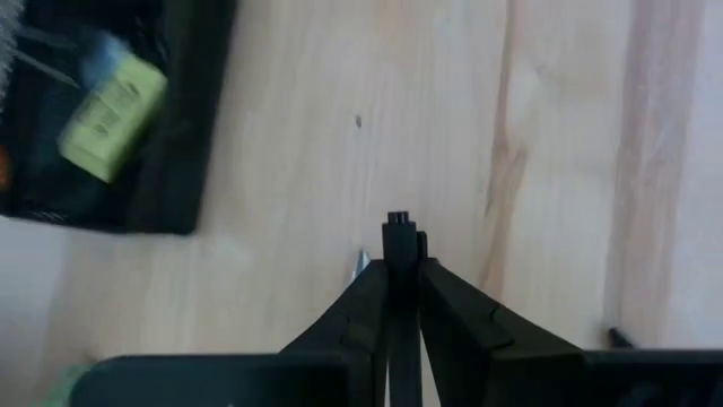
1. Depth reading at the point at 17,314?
The depth is 16.4 centimeters.
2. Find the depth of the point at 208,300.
The point at 208,300 sits about 15.3 centimeters away.
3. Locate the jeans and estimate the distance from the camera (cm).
No jeans in view, so I can't say.
